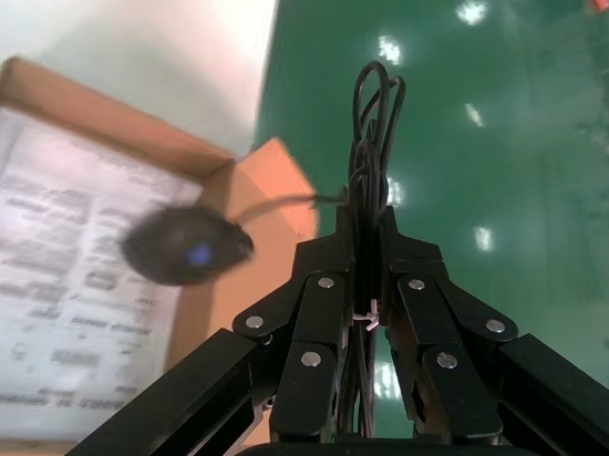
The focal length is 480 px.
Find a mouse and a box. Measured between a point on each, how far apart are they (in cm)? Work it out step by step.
Mouse: pixel (183, 245), depth ≈ 36.2 cm
Box: pixel (32, 90), depth ≈ 34.0 cm
Offset in the image plane ≈ 15.0 cm
Depth offset = 36.2 − 34.0 = 2.2 cm
Distance = √(offset in the image plane² + depth offset²) = √(15.0² + 2.2²) = 15.2 cm
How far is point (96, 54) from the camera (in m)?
0.411
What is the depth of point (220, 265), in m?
0.374
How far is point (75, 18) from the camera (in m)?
0.408
